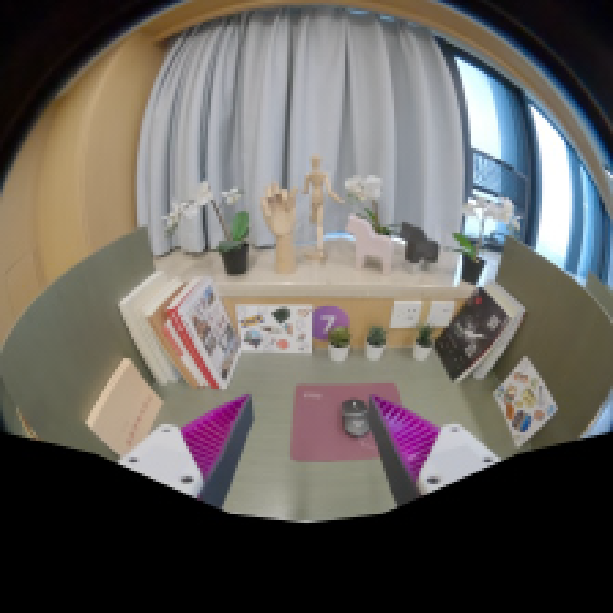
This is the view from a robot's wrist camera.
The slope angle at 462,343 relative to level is 64 degrees.
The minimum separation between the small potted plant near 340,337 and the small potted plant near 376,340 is 5.0 centimetres.
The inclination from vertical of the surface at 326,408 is 89 degrees.
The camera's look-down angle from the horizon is 31 degrees.
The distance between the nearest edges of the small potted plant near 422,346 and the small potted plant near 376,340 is 9.8 centimetres.
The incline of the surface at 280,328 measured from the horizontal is 81 degrees.
